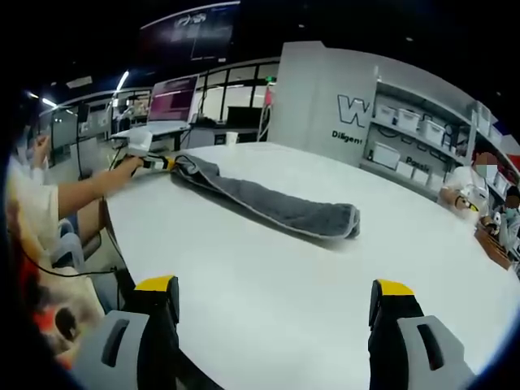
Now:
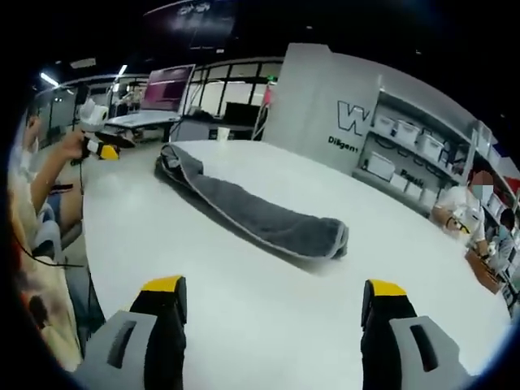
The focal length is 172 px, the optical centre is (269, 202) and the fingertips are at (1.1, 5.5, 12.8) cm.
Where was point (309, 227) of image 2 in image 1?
[325, 212]
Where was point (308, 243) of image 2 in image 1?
[326, 225]
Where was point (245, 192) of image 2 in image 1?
[264, 188]
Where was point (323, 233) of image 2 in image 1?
[338, 216]
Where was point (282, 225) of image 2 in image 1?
[301, 212]
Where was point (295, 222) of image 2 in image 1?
[312, 209]
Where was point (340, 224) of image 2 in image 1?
[352, 207]
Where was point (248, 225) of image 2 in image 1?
[273, 215]
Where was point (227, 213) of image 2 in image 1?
[254, 207]
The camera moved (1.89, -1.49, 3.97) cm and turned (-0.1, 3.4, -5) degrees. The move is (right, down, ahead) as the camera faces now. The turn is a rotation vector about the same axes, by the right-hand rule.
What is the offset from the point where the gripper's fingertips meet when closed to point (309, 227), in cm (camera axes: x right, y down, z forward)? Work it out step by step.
Same point in image 1: (325, 212)
Lens distortion: too large to triangulate
Depth by eye ≈ 29.1 cm
Right of the camera ≈ 7.1 cm
Down from the camera ≈ 4.4 cm
Offset = (right, down, depth) - fingertips = (7.1, 4.4, 29.1) - (1.1, 5.5, 12.8) = (6.0, -1.1, 16.3) cm
Between the fingers? no
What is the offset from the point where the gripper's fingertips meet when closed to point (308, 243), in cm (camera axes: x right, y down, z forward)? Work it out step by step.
Same point in image 1: (326, 225)
Lens distortion: too large to triangulate
Depth by eye ≈ 26.1 cm
Right of the camera ≈ 6.1 cm
Down from the camera ≈ 6.6 cm
Offset = (right, down, depth) - fingertips = (6.1, 6.6, 26.1) - (1.1, 5.5, 12.8) = (5.0, 1.1, 13.3) cm
Between the fingers? no
